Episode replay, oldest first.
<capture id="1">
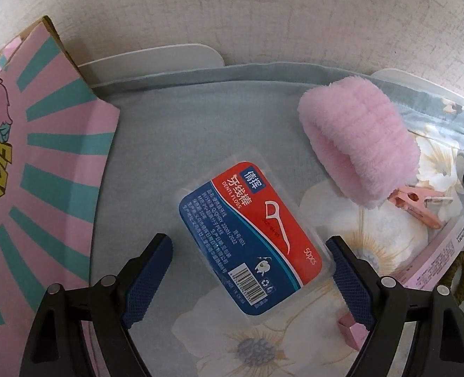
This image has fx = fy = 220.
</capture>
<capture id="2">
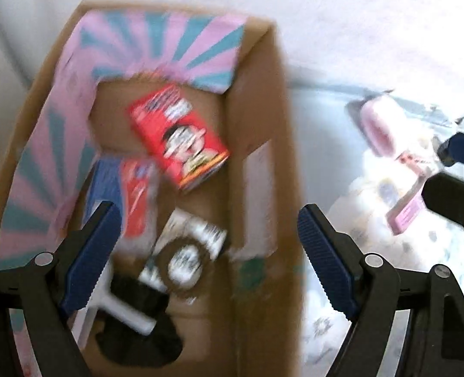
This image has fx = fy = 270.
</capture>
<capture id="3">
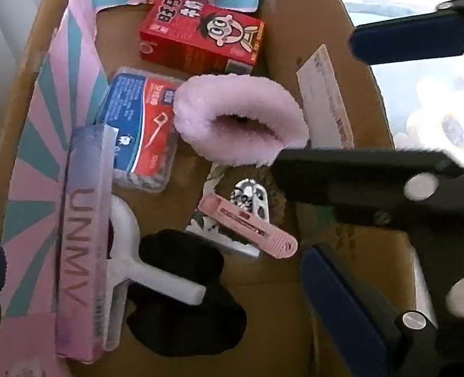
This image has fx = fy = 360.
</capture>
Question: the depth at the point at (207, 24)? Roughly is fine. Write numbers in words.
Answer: twenty-two centimetres

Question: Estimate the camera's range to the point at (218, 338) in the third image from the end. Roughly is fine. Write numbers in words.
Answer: ten centimetres

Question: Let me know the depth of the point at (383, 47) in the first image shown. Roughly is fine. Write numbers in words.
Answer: eight centimetres

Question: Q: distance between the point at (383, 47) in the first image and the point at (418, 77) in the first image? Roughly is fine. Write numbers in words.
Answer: four centimetres

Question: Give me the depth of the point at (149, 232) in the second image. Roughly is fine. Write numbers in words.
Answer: twenty centimetres

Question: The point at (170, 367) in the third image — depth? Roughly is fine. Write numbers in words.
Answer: nineteen centimetres

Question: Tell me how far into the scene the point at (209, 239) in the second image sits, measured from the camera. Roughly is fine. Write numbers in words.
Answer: twenty-one centimetres

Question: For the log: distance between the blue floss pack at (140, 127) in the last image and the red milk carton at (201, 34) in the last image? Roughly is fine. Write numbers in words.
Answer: seven centimetres

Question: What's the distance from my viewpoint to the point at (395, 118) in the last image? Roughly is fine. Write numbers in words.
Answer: twenty-seven centimetres

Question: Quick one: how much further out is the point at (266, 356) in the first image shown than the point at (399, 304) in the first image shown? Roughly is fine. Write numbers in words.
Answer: five centimetres

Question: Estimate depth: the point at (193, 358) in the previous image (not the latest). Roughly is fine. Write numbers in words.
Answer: eighteen centimetres

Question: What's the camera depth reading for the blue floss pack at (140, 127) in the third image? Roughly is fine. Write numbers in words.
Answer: twenty centimetres

